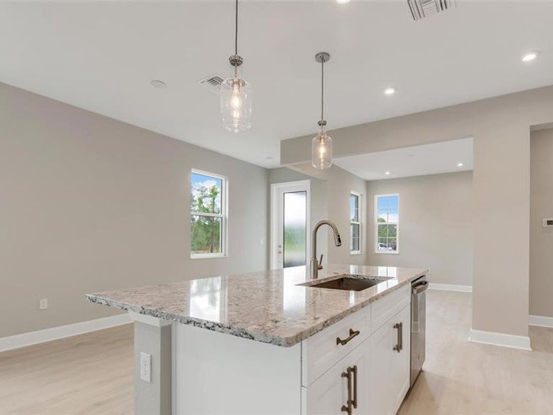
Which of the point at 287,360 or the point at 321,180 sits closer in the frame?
the point at 287,360

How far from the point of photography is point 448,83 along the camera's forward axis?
299 centimetres

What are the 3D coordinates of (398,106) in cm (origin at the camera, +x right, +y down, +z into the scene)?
(142, -116, 357)

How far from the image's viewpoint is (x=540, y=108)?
306 centimetres

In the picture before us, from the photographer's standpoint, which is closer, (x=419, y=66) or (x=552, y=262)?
(x=419, y=66)

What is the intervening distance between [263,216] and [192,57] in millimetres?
4272

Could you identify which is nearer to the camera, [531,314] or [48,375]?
[48,375]

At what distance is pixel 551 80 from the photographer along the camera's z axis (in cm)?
291

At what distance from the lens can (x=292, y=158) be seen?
187 inches

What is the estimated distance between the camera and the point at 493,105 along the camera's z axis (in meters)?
3.29

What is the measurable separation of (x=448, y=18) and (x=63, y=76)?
3.36 meters

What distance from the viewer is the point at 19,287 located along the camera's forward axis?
3311 mm

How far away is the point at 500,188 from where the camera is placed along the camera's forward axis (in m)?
3.24

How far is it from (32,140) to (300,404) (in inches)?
153

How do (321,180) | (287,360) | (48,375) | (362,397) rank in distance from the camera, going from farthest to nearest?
(321,180), (48,375), (362,397), (287,360)

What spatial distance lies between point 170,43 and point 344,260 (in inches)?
205

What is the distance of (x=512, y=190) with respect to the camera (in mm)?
3173

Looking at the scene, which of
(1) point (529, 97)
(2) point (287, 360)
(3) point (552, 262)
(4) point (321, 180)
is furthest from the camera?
(4) point (321, 180)

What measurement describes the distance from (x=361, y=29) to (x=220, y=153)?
3826 mm

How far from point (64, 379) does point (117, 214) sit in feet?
6.81

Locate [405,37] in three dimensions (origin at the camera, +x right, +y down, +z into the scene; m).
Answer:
(0.98, -1.28, 2.33)

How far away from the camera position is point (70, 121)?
3.76m

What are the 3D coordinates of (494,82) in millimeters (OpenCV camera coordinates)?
(2126, -1214, 2968)
